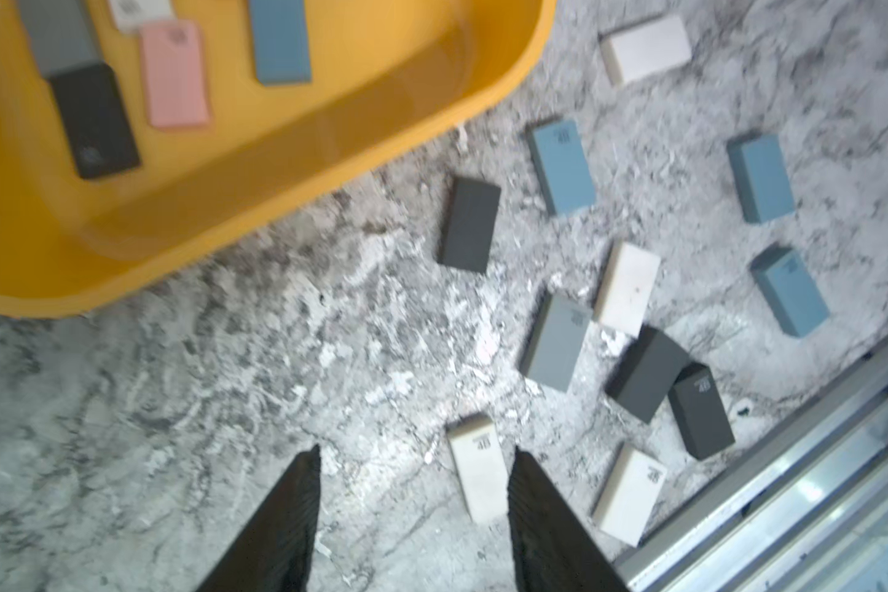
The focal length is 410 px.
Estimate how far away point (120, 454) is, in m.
0.196
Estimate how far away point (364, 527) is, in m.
0.211
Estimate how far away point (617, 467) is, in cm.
22.5
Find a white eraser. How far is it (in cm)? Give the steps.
Location: (646, 50)
Edge pixels: (605, 63), (687, 36)
Size in pixels = sqrt((687 - 605)^2 + (63 - 36)^2) = 86 px
Actual size ≈ 4.8 cm
Depth = focal length * actual size / size in pixels = 410 * 4.8 / 86 = 22.9 cm
